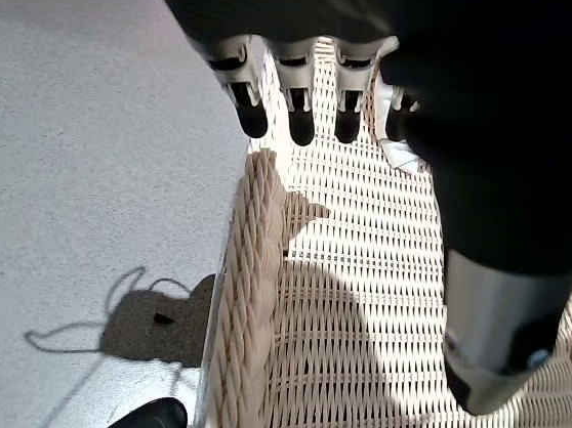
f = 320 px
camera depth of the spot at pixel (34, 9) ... 69.3 cm
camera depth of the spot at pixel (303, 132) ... 14.9 cm
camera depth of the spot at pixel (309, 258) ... 22.0 cm
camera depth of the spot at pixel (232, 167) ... 63.8 cm
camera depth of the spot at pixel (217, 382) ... 12.8 cm
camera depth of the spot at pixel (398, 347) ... 21.1 cm
